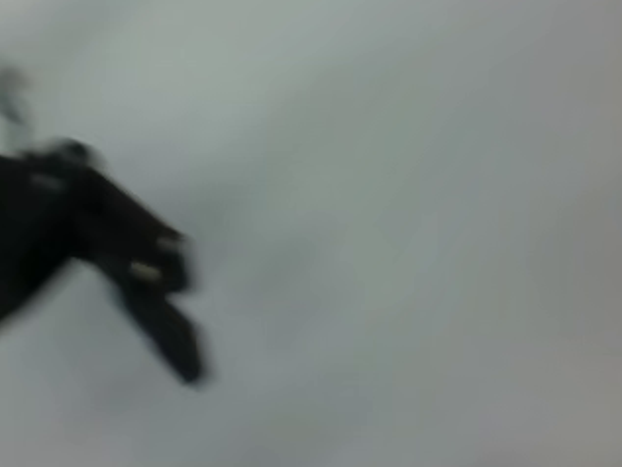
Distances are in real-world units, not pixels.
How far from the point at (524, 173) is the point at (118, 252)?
approx. 172 millimetres

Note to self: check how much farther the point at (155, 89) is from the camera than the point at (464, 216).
approx. 137 millimetres

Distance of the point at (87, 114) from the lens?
approx. 596 millimetres

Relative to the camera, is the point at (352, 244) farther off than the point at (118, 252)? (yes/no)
yes

